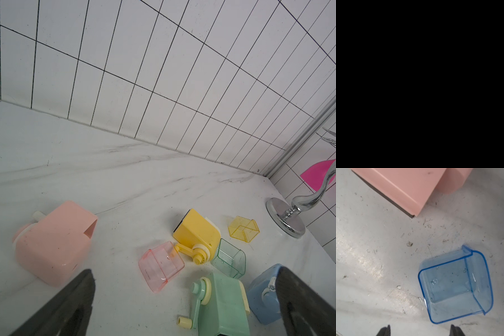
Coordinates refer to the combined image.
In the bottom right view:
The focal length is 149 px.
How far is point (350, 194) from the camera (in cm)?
13.1
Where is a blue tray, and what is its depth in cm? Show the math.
Pixel: (455, 285)
Endpoints: (422, 294), (489, 275)
Apparent span = √((489 - 422)² + (294 - 275)²) = 70 px
True span ≈ 7.3 cm
Depth = focal length × true span / apparent span = 149 × 7.3 / 70 = 15.5 cm
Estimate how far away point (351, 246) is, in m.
0.14
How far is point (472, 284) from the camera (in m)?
0.16
